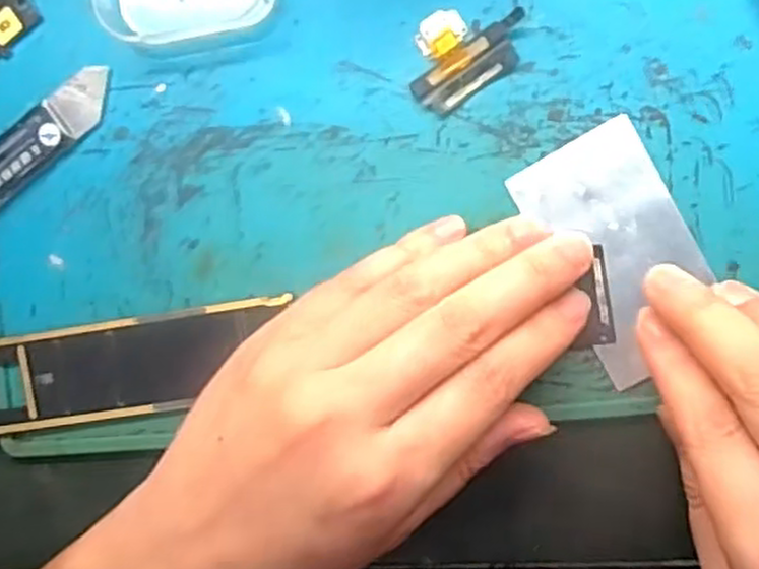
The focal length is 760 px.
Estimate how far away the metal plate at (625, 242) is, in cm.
24.9
